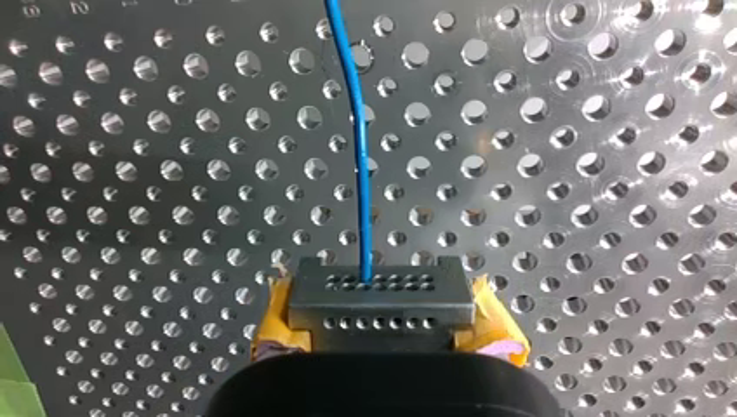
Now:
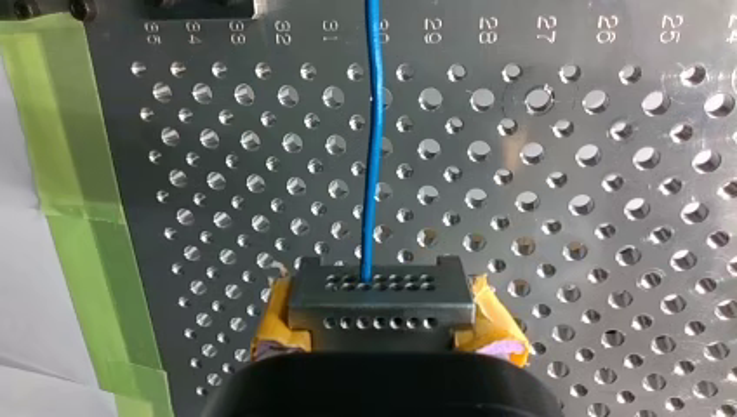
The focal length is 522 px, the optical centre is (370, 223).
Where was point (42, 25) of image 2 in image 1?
out of view
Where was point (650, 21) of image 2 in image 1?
out of view
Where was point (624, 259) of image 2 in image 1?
[471, 220]
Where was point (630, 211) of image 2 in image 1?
[468, 169]
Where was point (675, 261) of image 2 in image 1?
[520, 217]
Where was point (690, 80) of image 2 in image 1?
[506, 25]
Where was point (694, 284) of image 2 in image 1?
[541, 239]
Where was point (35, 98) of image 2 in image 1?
out of view
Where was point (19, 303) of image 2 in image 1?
out of view
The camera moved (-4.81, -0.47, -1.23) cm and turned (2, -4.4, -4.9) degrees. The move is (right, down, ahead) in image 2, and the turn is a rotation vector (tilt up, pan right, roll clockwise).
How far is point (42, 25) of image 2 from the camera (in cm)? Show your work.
Match in image 1: out of view, so can't triangulate
Estimated depth ≈ 23.5 cm
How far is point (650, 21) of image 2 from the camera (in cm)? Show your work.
Match in image 1: out of view, so can't triangulate
Estimated depth ≈ 17.6 cm
